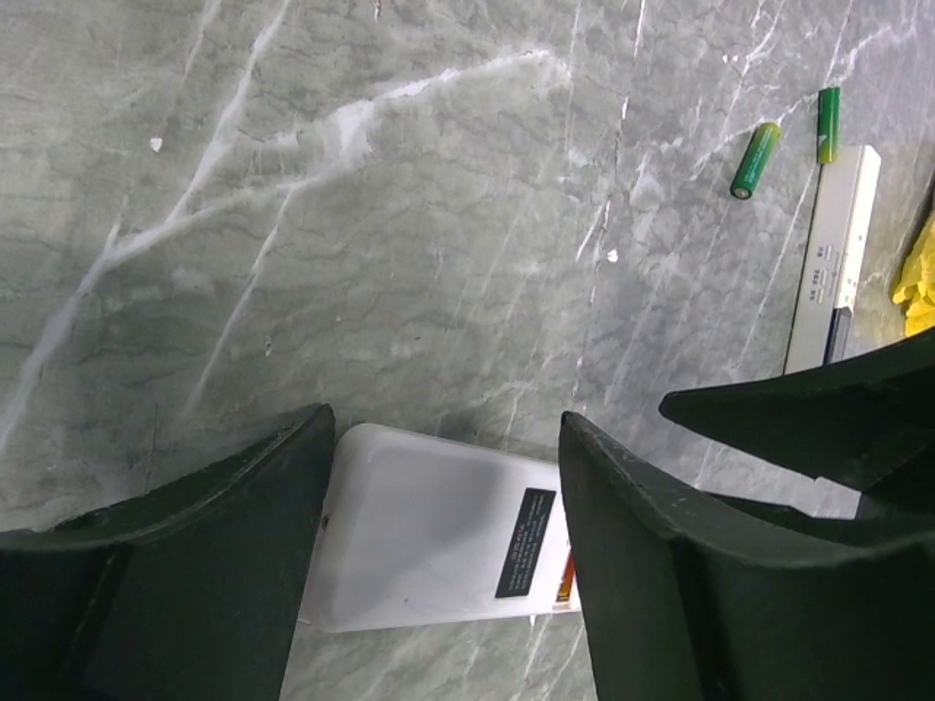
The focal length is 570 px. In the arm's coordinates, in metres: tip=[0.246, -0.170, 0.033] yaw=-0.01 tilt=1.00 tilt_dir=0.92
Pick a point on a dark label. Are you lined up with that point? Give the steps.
Dark label: at (528, 539)
Going straight down, the gripper lands at: (390, 406)
Offset right in the image ≈ 0.042 m
Offset up in the image ≈ -0.048 m
Image right, in the arm's axes = (cos(yaw), sin(yaw)) = (cos(-0.01), sin(-0.01)) = (1.000, -0.010)
Image up, in the arm's axes = (-sin(yaw), cos(yaw)) = (0.010, 1.000)
Move = offset right × image right + offset up × image up = 0.042 × (1.000, -0.010) + (-0.048) × (0.010, 1.000) = (0.042, -0.048) m
New position = tip + move = (0.246, -0.170) + (0.042, -0.048) = (0.288, -0.218) m
Distance to move = √(0.042² + (-0.048)²) = 0.064 m
Lined up (within 0.02 m)? 0.064 ≥ 0.02, so no
